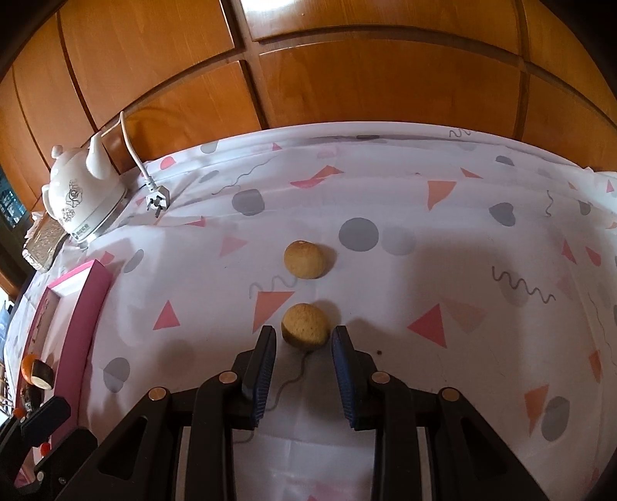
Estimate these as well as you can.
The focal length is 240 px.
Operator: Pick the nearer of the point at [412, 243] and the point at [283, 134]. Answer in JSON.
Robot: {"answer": "point at [412, 243]"}
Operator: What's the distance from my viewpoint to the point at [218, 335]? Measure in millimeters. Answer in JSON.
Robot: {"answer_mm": 146}
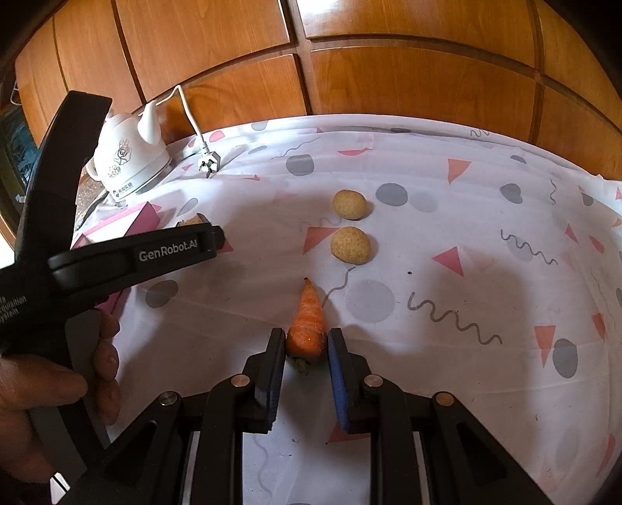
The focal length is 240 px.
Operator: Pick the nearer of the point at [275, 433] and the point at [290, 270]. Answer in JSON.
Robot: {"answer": "point at [275, 433]"}
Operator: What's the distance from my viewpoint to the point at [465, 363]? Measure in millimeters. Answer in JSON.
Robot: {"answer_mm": 104}
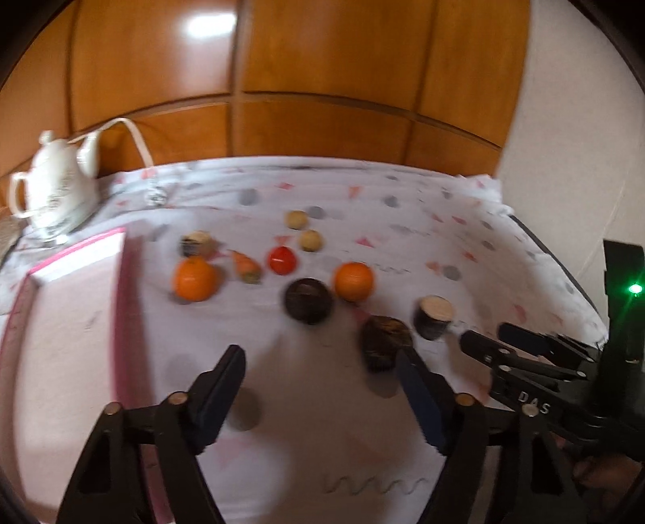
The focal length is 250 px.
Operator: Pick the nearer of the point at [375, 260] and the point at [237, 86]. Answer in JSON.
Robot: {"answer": "point at [375, 260]"}
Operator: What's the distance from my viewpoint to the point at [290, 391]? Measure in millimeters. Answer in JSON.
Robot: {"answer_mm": 159}
